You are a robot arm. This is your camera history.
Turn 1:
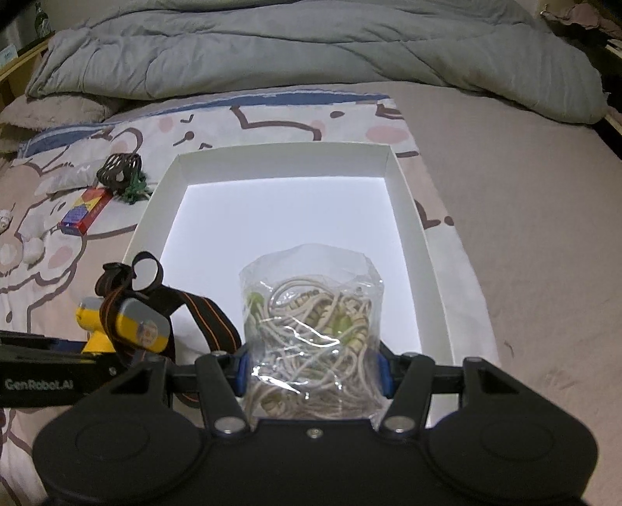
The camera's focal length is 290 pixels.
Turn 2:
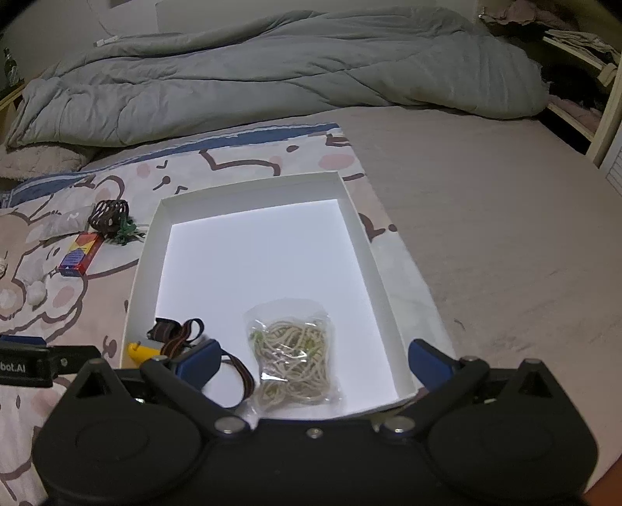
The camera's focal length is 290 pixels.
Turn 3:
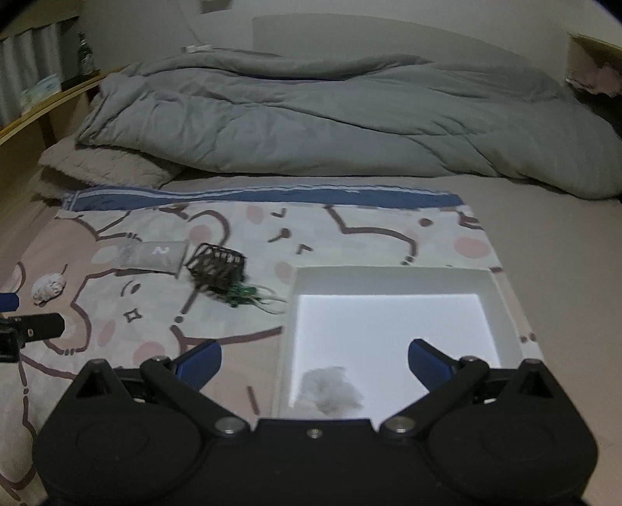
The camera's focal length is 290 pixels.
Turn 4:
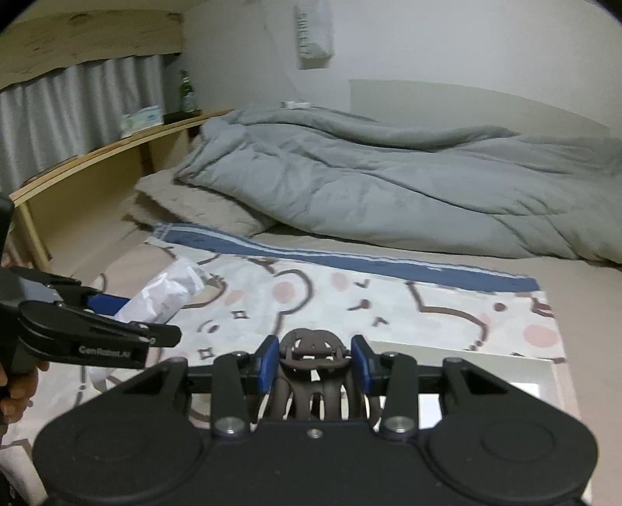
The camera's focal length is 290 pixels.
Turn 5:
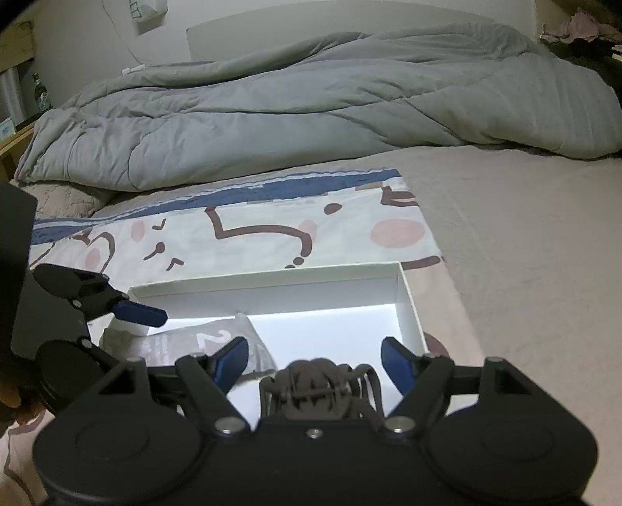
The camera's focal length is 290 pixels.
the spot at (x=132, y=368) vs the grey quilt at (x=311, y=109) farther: The grey quilt at (x=311, y=109).
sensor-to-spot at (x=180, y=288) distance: 10.1 inches.
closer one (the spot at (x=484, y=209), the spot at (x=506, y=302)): The spot at (x=506, y=302).
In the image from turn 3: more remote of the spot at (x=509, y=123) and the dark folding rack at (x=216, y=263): The spot at (x=509, y=123).
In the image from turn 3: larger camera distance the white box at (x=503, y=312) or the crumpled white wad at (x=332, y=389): The white box.
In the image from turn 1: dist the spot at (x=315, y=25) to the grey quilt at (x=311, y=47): 2.5 inches.
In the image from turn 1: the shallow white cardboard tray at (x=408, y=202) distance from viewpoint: 10.5 inches.
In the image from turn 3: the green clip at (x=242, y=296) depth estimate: 14.8 inches.
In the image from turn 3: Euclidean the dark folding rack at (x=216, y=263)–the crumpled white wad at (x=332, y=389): 9.0 inches.
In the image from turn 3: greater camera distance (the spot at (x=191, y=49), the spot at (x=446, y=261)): The spot at (x=191, y=49).
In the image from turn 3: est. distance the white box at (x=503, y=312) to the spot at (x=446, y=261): 5.6 inches.
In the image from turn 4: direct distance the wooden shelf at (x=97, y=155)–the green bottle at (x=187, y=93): 26.1 inches.
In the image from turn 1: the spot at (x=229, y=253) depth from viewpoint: 11.3 inches.
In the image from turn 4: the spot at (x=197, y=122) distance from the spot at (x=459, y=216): 39.6 inches.
